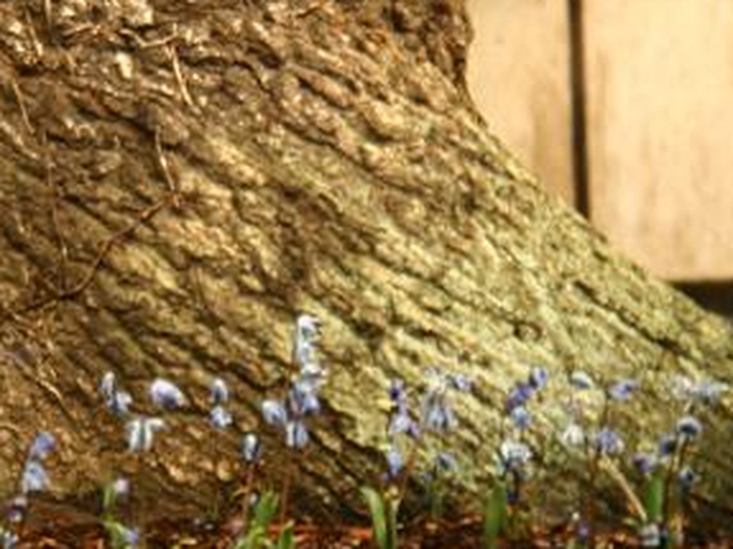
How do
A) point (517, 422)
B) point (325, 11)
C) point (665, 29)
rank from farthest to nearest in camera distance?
1. point (665, 29)
2. point (325, 11)
3. point (517, 422)

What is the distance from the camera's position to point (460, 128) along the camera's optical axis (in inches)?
166

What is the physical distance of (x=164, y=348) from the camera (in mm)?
3693

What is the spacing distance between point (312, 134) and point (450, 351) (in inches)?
23.3

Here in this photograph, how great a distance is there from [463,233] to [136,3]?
2.97ft

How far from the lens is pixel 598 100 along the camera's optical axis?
9.75m

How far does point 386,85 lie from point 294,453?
978mm

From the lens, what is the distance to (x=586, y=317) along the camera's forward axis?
405 cm

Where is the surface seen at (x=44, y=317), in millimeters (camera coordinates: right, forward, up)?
(-678, 3691, -93)

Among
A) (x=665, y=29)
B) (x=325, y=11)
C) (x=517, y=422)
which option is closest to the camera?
(x=517, y=422)

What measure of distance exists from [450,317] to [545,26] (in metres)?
6.33

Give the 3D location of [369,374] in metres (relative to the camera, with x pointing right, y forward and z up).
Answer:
(0.00, 3.74, -0.21)

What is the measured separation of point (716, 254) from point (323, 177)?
18.2 feet

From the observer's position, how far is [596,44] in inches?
382

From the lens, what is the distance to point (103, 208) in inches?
149

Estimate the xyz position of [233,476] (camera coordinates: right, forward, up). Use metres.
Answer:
(-0.27, 3.65, -0.42)

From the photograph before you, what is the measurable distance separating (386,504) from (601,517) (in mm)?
697

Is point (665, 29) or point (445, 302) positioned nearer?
point (445, 302)

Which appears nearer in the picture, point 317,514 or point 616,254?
point 317,514

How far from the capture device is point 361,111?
407 centimetres

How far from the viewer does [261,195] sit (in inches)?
153

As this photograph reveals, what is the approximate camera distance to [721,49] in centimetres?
906
